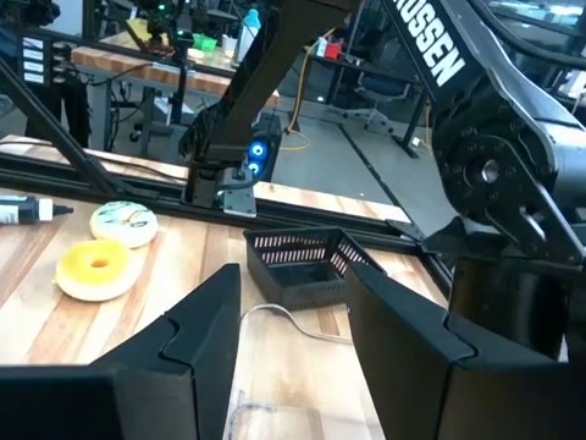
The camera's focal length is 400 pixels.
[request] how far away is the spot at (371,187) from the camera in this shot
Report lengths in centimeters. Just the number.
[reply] 326.9
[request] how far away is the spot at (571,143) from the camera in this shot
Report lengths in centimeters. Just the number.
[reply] 19.3
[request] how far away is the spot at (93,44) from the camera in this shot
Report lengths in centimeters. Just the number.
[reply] 144.0
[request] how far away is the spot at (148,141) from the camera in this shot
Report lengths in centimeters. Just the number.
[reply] 272.5
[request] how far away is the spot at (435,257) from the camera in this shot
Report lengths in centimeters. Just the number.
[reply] 64.9
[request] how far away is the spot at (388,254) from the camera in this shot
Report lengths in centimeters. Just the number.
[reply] 65.0
